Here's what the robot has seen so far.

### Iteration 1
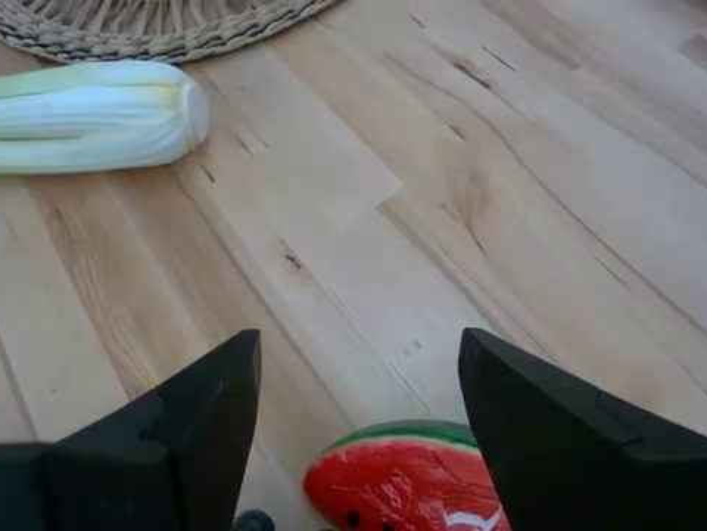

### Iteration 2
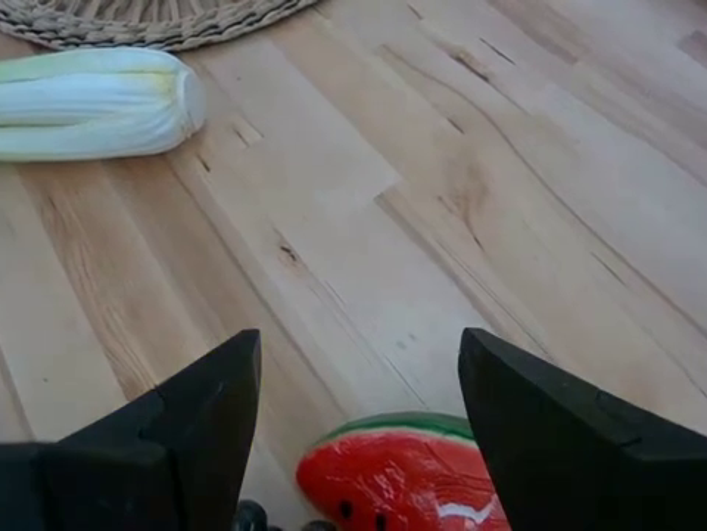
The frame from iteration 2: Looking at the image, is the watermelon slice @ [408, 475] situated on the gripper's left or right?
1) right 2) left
1

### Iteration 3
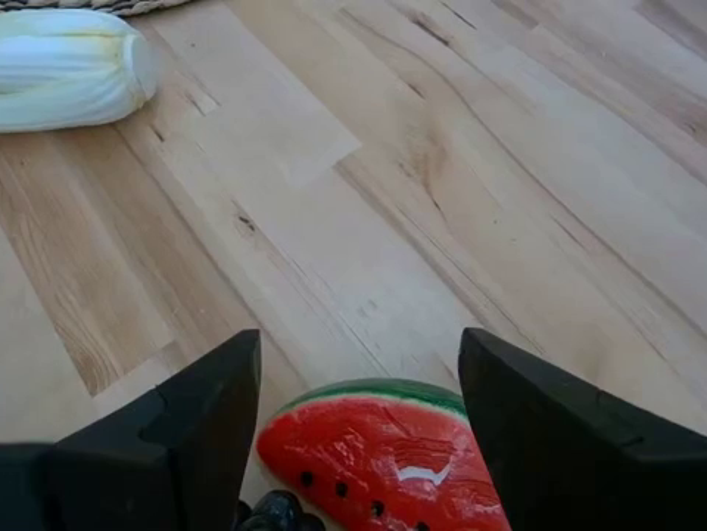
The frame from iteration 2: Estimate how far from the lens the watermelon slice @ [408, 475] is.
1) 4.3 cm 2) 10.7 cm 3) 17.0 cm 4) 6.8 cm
3
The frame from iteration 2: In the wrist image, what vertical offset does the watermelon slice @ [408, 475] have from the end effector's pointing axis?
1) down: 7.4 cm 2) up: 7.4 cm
1
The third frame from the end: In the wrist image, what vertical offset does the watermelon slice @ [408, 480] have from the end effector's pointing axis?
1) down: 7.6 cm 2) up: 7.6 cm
1
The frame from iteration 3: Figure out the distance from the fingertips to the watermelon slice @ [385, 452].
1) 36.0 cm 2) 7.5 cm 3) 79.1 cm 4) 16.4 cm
2
